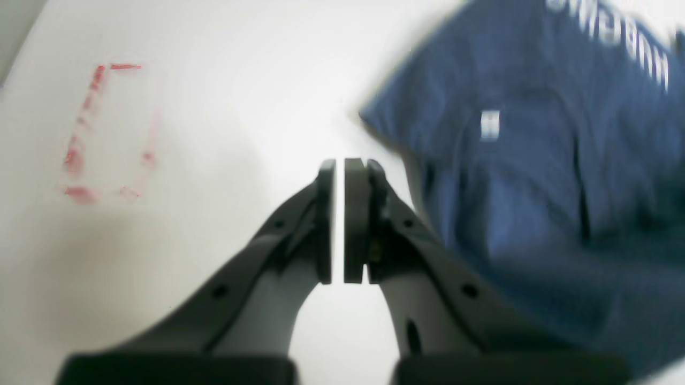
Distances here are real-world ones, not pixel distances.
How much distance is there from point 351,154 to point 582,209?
0.655ft

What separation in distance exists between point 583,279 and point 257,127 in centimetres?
29.7

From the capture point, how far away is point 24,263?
0.25 meters

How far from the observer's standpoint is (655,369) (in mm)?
184

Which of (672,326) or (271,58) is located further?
(271,58)

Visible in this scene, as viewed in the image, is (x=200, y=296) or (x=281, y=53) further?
(x=281, y=53)

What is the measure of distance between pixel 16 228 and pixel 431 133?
37.8 cm

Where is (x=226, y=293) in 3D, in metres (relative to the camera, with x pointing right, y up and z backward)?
(-0.026, -0.021, -0.062)

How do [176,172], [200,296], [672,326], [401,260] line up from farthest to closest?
1. [176,172]
2. [672,326]
3. [401,260]
4. [200,296]

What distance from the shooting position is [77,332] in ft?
0.75

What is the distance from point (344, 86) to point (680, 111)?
319 mm

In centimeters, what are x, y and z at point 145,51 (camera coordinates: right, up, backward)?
(-23.3, 16.6, -33.1)

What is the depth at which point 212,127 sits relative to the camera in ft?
0.95

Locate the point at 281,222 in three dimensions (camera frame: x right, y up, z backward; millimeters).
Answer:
(-20, -8, -87)

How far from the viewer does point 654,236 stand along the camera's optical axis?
22.5cm

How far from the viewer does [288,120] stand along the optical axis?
11.48 inches

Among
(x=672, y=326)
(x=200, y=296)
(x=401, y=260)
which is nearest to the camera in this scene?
(x=200, y=296)

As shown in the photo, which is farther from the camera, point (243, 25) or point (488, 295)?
point (243, 25)

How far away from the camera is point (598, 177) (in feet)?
0.79

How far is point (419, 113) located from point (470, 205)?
0.262ft

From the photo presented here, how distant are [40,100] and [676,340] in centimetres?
60.2

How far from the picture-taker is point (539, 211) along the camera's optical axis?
21.9cm

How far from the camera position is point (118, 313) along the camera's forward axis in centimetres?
23.1
